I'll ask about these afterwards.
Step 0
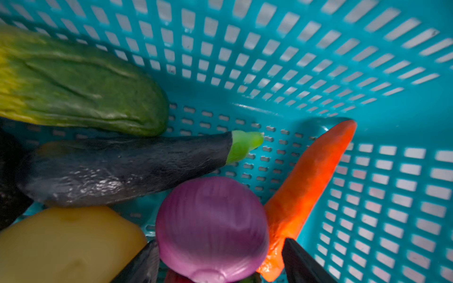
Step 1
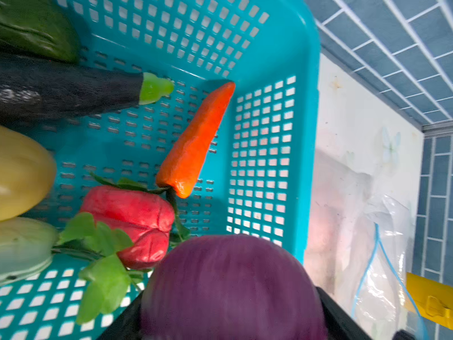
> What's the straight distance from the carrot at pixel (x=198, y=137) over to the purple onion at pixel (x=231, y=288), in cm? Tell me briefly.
Roughly 15.7 cm.
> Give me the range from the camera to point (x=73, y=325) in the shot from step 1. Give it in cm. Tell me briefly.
Roughly 11.8 cm from the viewpoint.
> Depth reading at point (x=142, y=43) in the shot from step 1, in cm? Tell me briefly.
Maybe 19.6 cm.
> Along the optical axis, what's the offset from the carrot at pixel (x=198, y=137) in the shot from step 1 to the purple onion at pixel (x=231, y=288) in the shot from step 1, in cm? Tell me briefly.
Looks like -14.0 cm.
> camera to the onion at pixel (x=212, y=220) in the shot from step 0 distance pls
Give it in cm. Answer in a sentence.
The depth is 8.4 cm.
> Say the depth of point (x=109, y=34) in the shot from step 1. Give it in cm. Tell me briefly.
Approximately 18.8 cm.
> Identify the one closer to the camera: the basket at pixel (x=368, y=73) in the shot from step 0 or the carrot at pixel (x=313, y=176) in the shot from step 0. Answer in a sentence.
The basket is nearer.
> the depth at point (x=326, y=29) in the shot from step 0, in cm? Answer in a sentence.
That's 6.7 cm.
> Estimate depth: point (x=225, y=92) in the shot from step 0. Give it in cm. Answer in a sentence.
It's 12.6 cm away.
